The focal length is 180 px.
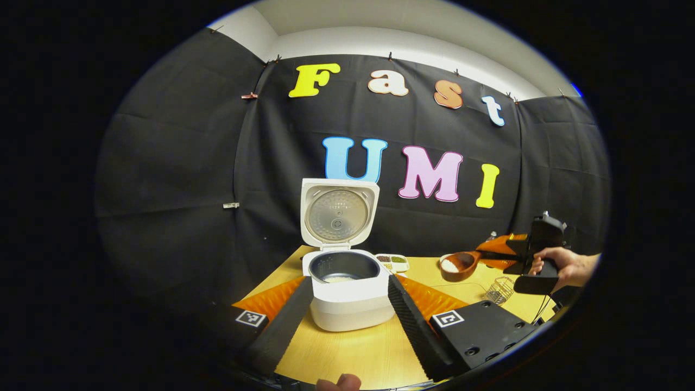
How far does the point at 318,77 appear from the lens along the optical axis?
803 millimetres

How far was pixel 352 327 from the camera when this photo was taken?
31.0 centimetres

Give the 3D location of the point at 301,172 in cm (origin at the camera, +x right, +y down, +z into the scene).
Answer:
(-24.5, -15.9, 89.4)

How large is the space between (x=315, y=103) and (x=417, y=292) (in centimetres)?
102.3

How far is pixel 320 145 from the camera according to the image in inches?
34.31

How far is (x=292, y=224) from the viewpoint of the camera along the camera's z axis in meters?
0.945

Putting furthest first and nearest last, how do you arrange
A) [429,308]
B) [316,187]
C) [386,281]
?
1. [316,187]
2. [386,281]
3. [429,308]

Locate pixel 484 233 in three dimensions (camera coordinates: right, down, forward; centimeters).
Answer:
(89.7, 25.7, 85.9)

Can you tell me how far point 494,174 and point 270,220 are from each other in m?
1.425

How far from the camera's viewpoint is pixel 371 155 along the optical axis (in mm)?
871

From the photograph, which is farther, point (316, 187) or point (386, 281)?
point (316, 187)

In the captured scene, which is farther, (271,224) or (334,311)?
(271,224)

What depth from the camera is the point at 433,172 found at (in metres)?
0.843

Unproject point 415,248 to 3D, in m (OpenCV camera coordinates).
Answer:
(0.384, 0.318, 0.888)

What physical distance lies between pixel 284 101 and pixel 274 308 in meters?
1.086

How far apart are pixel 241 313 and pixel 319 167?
0.873 meters

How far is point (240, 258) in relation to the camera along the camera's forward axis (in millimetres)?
865

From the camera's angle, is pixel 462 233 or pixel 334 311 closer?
pixel 334 311

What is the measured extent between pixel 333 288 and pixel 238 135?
99.3cm

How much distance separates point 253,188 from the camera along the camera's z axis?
0.886 metres

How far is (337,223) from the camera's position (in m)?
0.556

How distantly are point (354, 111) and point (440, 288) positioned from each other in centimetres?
103.8

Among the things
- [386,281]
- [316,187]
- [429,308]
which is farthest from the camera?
[316,187]
